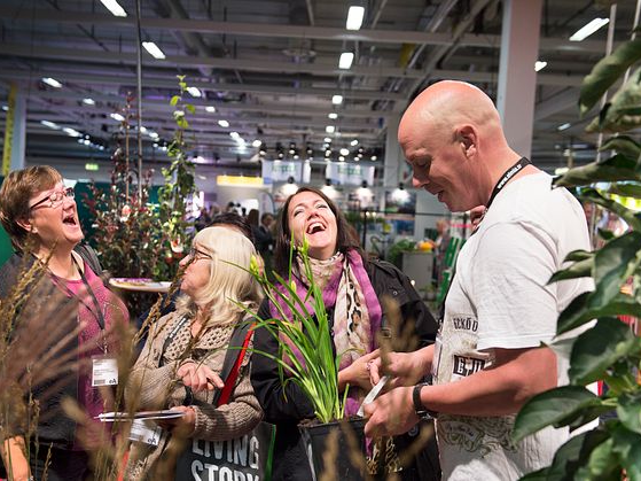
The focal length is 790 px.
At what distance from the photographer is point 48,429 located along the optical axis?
7.39 feet

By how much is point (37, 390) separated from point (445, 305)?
1272 mm

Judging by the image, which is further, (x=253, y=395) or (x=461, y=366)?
(x=253, y=395)

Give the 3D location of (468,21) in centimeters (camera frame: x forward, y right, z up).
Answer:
(1129, 212, 314)

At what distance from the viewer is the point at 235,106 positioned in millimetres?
20291

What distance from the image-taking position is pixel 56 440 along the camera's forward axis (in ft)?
7.28

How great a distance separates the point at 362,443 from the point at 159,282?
147 inches

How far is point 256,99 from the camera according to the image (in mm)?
22193

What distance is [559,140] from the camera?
78.3 ft

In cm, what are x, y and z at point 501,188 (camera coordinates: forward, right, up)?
(148, 34, 10)

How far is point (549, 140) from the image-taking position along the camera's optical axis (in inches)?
952

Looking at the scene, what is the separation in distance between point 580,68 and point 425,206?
25.0ft

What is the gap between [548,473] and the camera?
0.82m

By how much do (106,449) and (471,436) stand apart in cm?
85

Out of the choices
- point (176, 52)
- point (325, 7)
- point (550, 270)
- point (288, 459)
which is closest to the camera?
point (550, 270)

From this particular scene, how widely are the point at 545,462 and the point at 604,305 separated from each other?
757 mm

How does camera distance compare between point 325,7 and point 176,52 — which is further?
point 176,52

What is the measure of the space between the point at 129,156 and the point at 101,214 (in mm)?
474

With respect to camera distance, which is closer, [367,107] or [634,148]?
[634,148]

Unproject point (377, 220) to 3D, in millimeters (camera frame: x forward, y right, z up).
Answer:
(14255, 1038, 353)

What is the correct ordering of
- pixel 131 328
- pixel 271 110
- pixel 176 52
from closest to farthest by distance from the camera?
pixel 131 328
pixel 176 52
pixel 271 110

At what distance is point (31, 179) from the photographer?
2.60 meters

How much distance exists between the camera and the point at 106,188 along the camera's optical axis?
6876 millimetres
